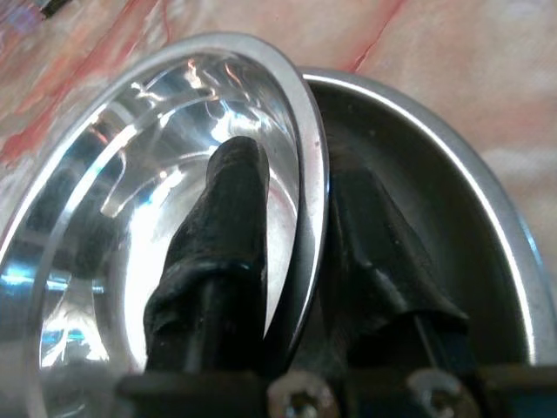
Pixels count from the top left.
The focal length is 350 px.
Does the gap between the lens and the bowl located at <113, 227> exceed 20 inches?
no
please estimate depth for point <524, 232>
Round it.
9 centimetres
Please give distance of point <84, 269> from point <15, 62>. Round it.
40 centimetres
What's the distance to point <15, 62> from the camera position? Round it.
43 centimetres
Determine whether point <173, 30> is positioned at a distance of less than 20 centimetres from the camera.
no
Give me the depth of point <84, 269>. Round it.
16 centimetres
